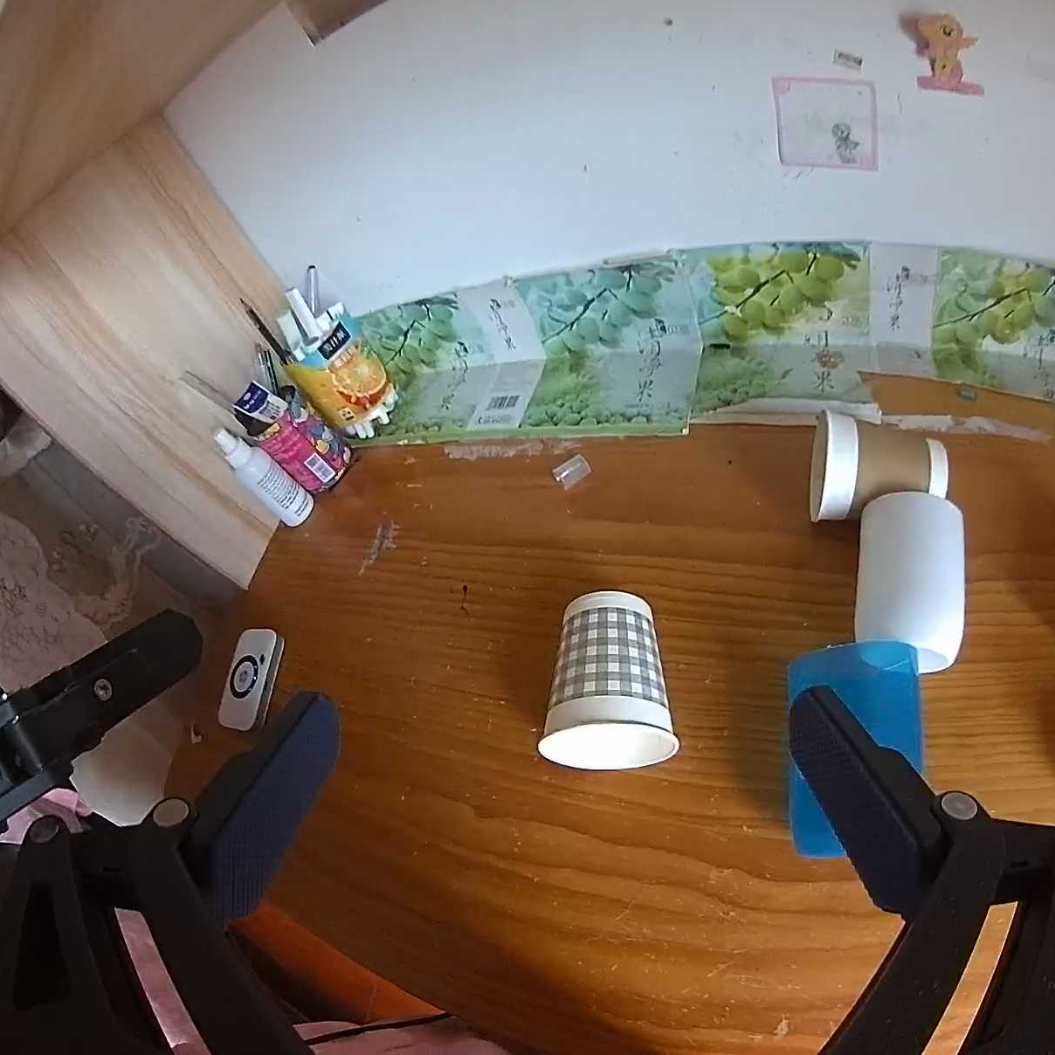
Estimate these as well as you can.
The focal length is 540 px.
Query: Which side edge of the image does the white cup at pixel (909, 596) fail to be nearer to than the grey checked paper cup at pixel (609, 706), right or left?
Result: Left
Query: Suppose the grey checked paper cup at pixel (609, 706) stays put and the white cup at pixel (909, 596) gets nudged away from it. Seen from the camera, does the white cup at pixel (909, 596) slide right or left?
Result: Right
